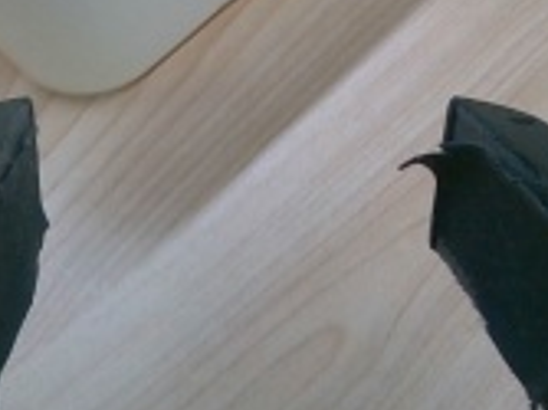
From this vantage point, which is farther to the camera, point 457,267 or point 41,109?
point 41,109

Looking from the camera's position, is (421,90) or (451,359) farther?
(421,90)

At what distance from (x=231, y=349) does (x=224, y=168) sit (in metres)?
0.049

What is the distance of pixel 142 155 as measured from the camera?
0.640 ft

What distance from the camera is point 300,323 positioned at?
17.7 centimetres

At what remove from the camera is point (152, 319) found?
176 millimetres

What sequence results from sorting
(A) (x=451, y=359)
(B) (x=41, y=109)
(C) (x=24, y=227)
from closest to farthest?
(C) (x=24, y=227)
(A) (x=451, y=359)
(B) (x=41, y=109)

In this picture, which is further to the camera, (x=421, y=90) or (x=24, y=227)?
(x=421, y=90)

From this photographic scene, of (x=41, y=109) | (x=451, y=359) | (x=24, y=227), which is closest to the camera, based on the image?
(x=24, y=227)

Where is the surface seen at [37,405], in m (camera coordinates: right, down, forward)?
(-0.057, 0.048, 0.168)

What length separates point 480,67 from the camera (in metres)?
0.208

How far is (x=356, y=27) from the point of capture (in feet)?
0.700

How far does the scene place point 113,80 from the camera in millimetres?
193

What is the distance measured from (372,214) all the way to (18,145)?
113 millimetres

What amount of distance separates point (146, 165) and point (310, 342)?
64mm

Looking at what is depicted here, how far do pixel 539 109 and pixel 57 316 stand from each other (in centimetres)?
14.0

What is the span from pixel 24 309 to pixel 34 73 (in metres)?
0.112

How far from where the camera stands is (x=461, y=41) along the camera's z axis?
212 millimetres

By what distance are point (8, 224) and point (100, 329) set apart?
3.58 inches

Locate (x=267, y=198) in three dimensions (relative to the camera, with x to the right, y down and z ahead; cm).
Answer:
(-0.2, -0.2, 19.1)

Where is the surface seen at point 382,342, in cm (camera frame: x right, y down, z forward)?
(2.5, 3.2, 17.6)

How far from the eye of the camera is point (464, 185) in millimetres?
103

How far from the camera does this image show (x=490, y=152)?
9.6cm
